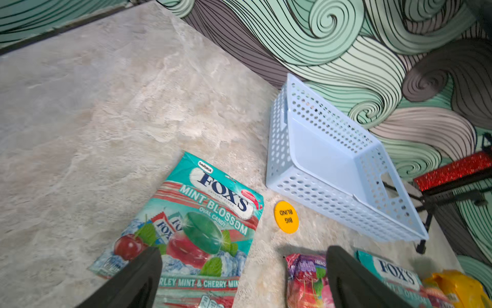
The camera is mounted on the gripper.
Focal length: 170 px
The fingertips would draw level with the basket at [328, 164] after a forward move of 327 millimetres.
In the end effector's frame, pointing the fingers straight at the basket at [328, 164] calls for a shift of 222 millimetres right and 129 millimetres down.
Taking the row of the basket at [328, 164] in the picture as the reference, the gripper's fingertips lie below it.
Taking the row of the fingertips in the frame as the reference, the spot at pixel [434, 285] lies below it.
